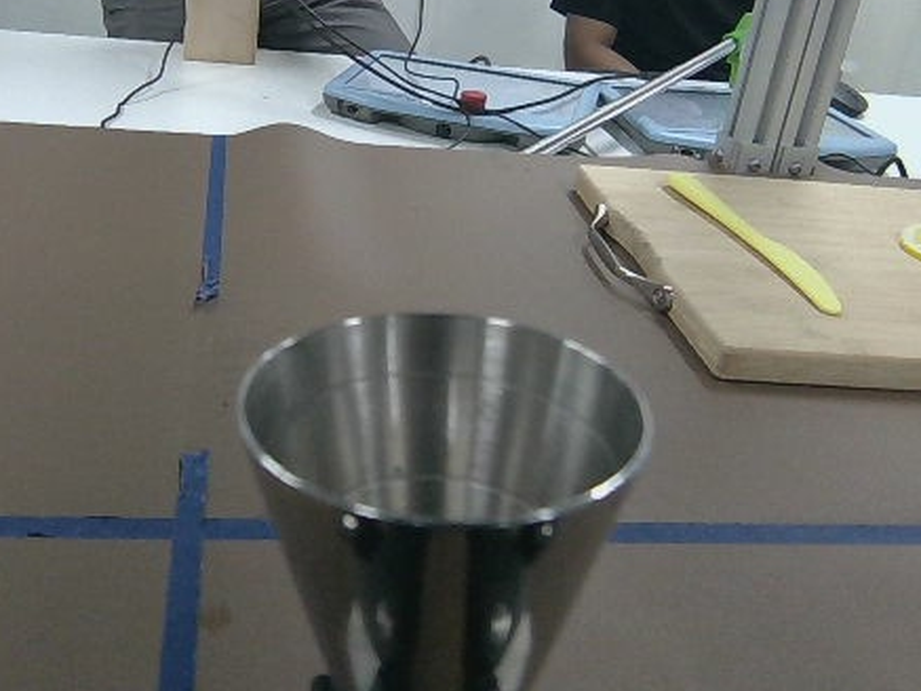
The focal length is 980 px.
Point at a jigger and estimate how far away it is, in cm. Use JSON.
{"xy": [447, 460], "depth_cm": 19.5}
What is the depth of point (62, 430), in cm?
36.4
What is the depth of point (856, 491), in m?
0.377
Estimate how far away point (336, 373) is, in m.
0.193
